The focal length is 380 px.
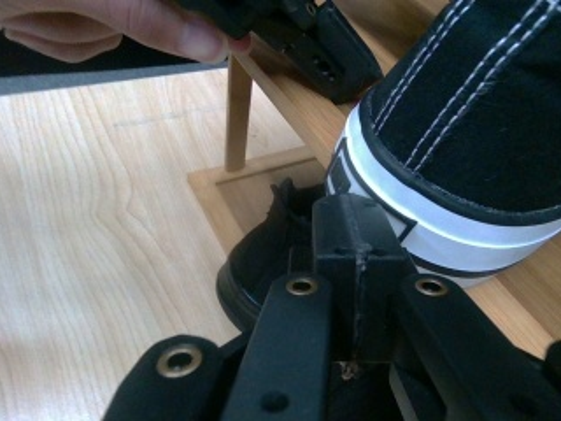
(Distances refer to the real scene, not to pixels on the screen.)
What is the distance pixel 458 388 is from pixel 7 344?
30.4 cm

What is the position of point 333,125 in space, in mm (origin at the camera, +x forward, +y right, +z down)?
(157, 22, -35)

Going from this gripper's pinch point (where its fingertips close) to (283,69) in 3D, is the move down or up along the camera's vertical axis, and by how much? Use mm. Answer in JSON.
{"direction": "up", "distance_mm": 72}

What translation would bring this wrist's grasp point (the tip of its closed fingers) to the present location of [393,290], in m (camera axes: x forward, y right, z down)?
(-0.032, 0.007, 0.010)

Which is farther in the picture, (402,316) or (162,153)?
(162,153)

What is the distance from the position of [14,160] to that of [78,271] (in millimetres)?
142

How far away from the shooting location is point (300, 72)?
0.580 ft

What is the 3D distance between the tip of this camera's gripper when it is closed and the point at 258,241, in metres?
0.13

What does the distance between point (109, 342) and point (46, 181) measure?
0.562 ft

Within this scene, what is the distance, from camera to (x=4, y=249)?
308 millimetres

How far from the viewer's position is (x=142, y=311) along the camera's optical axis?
292 mm

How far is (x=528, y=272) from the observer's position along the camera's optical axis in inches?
4.95

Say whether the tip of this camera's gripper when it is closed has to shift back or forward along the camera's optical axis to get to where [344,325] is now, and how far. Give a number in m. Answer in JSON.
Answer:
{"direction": "back", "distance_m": 0.028}

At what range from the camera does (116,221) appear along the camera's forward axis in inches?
13.42

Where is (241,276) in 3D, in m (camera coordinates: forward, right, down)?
(0.253, -0.025, 0.043)

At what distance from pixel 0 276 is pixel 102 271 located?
2.70 inches

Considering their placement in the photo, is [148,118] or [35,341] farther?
[148,118]

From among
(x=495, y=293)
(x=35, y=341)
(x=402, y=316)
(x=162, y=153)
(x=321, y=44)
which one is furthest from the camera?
(x=162, y=153)

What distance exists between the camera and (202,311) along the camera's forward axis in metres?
0.30

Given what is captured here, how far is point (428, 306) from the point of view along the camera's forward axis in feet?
0.22

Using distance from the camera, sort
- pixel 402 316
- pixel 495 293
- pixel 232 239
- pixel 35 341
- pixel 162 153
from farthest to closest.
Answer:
pixel 162 153, pixel 232 239, pixel 35 341, pixel 495 293, pixel 402 316

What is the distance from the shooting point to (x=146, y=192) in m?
0.37

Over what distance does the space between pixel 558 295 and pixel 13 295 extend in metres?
0.33

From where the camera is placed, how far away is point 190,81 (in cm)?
49.2

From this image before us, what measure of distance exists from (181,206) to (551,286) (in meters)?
0.30

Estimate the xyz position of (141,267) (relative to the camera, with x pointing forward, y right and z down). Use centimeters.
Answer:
(31.5, -11.2, 4.6)

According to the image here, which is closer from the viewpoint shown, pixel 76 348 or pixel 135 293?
pixel 76 348
